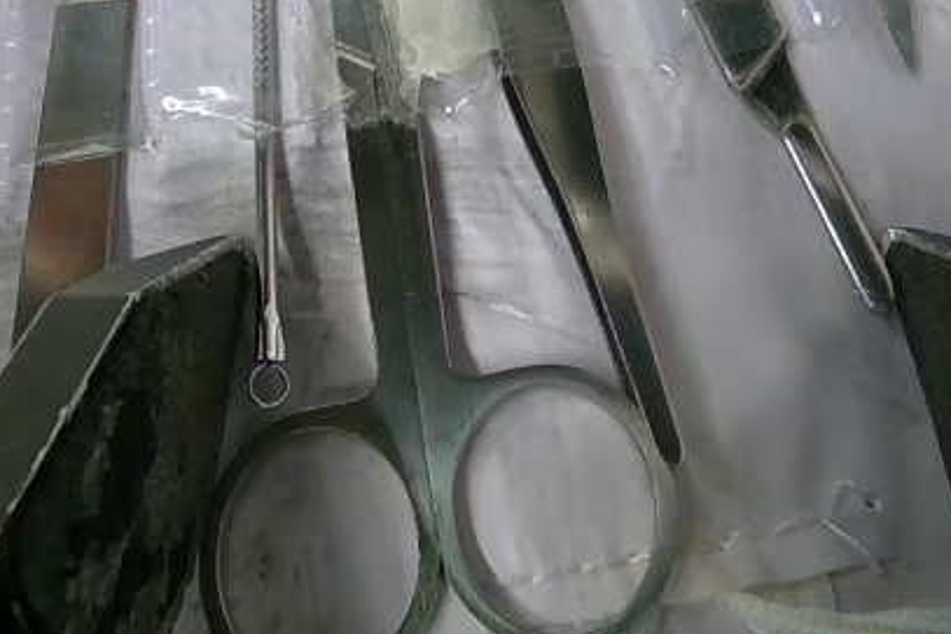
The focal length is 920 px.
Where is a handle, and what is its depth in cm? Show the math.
Position in the image: (816, 169)
Opposite edges: (795, 123), (886, 310)
Span in the image = sqrt((886 - 795)^2 + (310 - 123)^2) = 208 px
True span ≈ 2.5 cm
Depth = focal length * true span / span in the image = 920 * 2.5 / 208 = 11.1 cm
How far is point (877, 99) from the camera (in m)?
0.113
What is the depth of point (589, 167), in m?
0.109
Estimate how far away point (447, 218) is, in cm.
10.7
